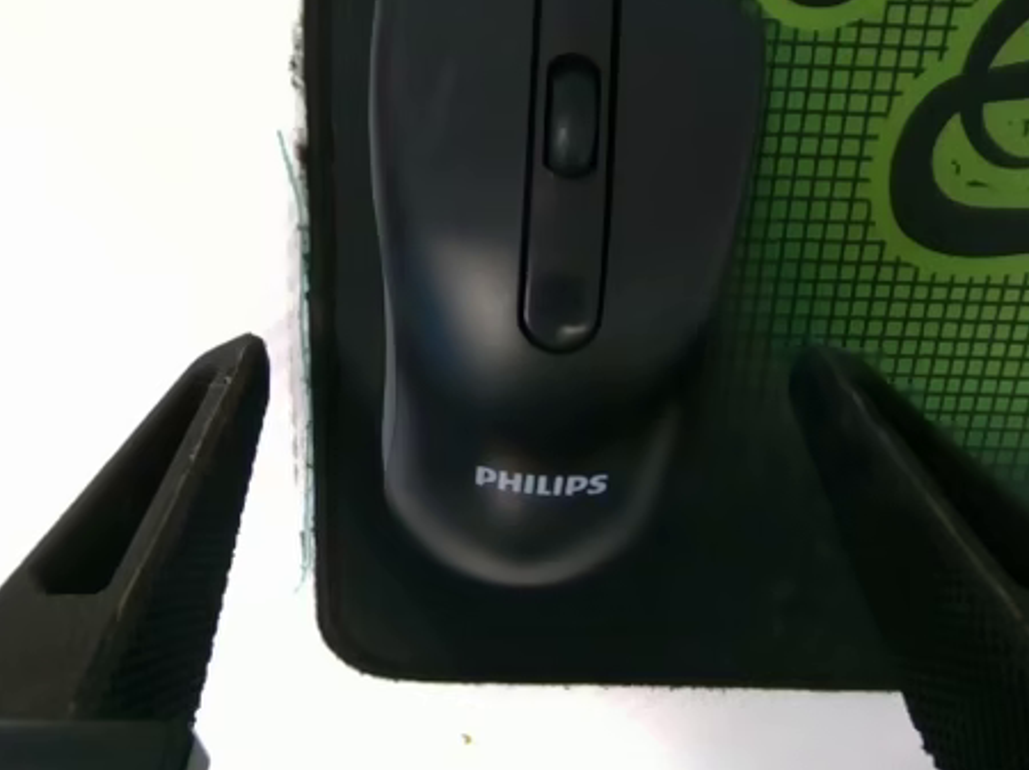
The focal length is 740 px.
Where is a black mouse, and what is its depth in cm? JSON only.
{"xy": [563, 117], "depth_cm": 9.5}
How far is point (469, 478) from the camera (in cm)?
11.0
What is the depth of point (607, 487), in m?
0.11
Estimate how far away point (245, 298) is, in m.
0.14
